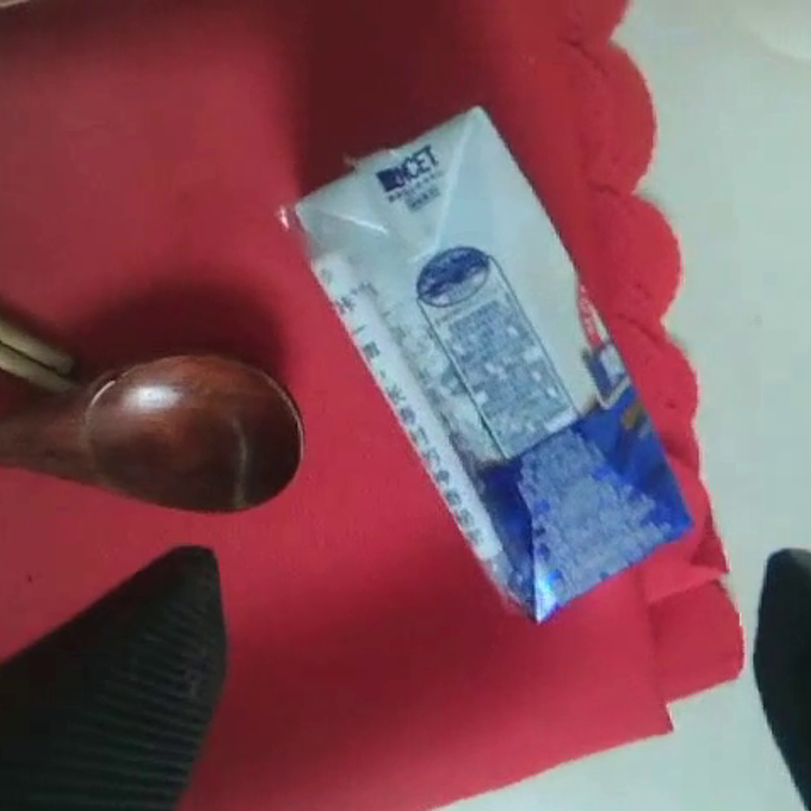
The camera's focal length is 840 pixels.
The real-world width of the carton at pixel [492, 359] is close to 50 millimetres.
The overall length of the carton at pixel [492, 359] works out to 102 millimetres.
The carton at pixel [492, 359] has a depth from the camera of 168 millimetres.
